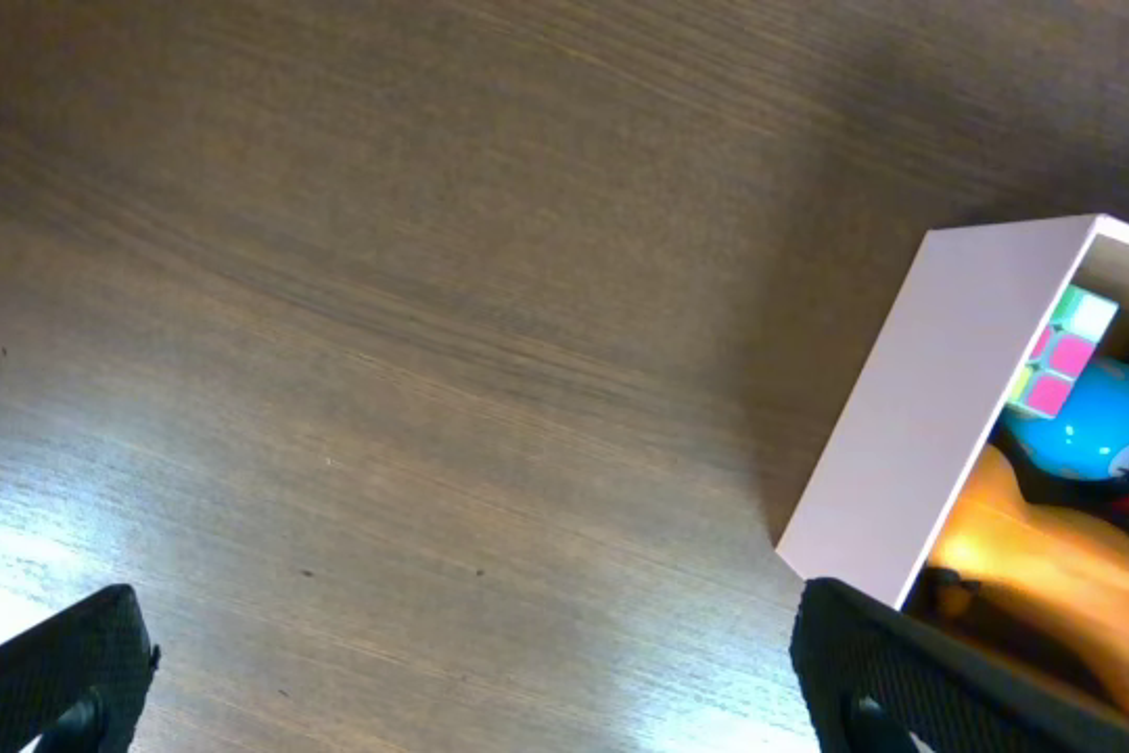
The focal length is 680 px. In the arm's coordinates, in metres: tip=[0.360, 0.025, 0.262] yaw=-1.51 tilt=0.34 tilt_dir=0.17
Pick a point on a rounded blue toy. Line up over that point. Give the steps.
Rounded blue toy: pixel (1084, 442)
Going straight down, the gripper lands at: (500, 379)
Offset right in the picture ≈ 0.268 m
Offset up in the picture ≈ -0.019 m
Picture right, in the arm's axes = (cos(yaw), sin(yaw)) = (cos(-1.51), sin(-1.51)) = (0.061, -0.998)
Picture up, in the arm's axes = (-sin(yaw), cos(yaw)) = (0.998, 0.061)
Move = offset right * picture right + offset up * picture up = 0.268 * (0.061, -0.998) + (-0.019) * (0.998, 0.061) = (-0.003, -0.269) m
Target = tip + move = (0.360, 0.025) + (-0.003, -0.269) = (0.357, -0.244) m
Length of the move = sqrt((-0.003)^2 + (-0.269)^2) = 0.269 m
Already lined up (within 0.02 m)? 0.269 >= 0.02, so no
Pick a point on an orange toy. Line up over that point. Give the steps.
Orange toy: pixel (1054, 563)
Going straight down, the gripper lands at: (500, 379)
Offset right in the picture ≈ 0.252 m
Offset up in the picture ≈ -0.073 m
Picture right, in the arm's axes = (cos(yaw), sin(yaw)) = (cos(-1.51), sin(-1.51)) = (0.061, -0.998)
Picture up, in the arm's axes = (-sin(yaw), cos(yaw)) = (0.998, 0.061)
Move = offset right * picture right + offset up * picture up = 0.252 * (0.061, -0.998) + (-0.073) * (0.998, 0.061) = (-0.057, -0.256) m
Target = tip + move = (0.360, 0.025) + (-0.057, -0.256) = (0.303, -0.231) m
Length of the move = sqrt((-0.057)^2 + (-0.256)^2) = 0.262 m
Already lined up (within 0.02 m)? 0.262 >= 0.02, so no
